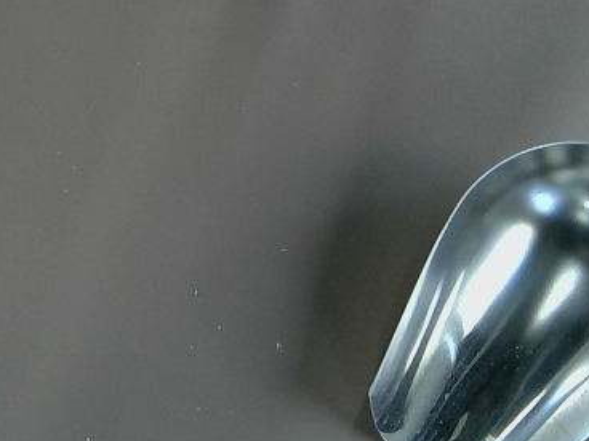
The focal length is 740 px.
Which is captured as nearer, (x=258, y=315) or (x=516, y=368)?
(x=516, y=368)

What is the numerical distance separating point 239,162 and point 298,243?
1.81 inches

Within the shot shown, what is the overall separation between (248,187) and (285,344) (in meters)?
0.072

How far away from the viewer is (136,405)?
0.315 metres

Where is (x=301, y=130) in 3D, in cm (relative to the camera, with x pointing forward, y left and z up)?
(33.9, -0.3, 4.1)

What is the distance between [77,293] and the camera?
0.324 metres

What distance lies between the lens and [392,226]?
0.331 meters

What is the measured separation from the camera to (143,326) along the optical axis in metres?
0.322

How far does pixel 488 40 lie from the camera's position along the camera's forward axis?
0.348m

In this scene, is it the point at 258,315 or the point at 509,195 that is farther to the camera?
the point at 258,315

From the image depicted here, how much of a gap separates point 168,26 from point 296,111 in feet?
0.243

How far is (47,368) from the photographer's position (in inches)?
12.50

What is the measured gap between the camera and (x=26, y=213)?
0.330 meters

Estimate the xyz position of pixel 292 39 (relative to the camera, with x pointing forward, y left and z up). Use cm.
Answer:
(34.7, 0.1, 8.5)

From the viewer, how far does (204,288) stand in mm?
325

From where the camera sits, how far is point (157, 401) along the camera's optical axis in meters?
0.316

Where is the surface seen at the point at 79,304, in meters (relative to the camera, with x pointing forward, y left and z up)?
(0.323, 0.096, -0.038)

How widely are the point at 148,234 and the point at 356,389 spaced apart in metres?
0.113

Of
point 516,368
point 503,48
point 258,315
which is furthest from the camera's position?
point 503,48

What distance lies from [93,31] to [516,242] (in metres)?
0.213

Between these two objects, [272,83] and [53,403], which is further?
[272,83]

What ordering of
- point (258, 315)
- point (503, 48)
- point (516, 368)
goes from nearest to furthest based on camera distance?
point (516, 368) → point (258, 315) → point (503, 48)

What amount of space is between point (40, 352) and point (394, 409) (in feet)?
0.505
